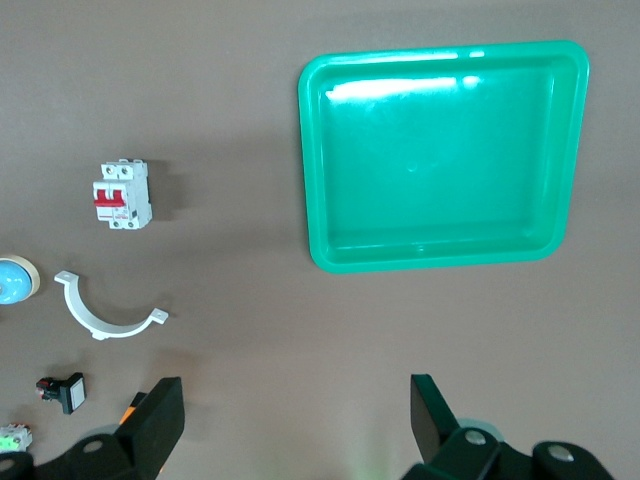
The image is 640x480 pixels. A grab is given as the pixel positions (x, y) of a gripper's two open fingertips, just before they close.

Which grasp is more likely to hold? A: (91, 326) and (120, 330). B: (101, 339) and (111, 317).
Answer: B

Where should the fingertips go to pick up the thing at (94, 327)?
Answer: [[91, 336], [101, 310]]

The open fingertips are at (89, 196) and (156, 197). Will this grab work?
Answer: Yes

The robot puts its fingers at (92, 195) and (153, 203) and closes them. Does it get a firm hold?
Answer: Yes

